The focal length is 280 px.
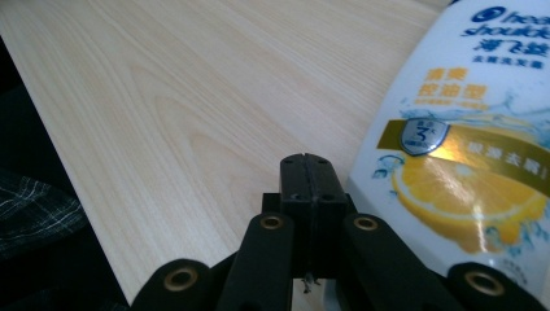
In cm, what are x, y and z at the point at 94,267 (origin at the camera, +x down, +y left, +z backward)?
(9.3, 14.9, -23.1)

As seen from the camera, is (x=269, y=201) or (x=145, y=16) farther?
(x=145, y=16)

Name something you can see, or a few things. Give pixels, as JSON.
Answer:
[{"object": "orange slice", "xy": [468, 196]}]

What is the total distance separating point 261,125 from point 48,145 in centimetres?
23.8

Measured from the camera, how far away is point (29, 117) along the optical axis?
10.70 inches

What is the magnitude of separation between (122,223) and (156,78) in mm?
95

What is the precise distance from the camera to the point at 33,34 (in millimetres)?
249

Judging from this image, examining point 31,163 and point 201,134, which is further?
point 31,163

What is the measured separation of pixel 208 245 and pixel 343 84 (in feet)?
0.341

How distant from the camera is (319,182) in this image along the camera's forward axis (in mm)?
82

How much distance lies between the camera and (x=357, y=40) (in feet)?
0.520

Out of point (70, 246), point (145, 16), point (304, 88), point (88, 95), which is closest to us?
point (304, 88)

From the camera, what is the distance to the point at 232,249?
124mm

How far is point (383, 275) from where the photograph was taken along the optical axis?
52 mm

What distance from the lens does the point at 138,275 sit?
0.128 meters

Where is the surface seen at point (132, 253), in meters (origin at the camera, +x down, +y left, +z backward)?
(0.047, 0.068, -0.134)

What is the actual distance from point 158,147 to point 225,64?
0.064 meters

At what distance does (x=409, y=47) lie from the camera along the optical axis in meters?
0.148
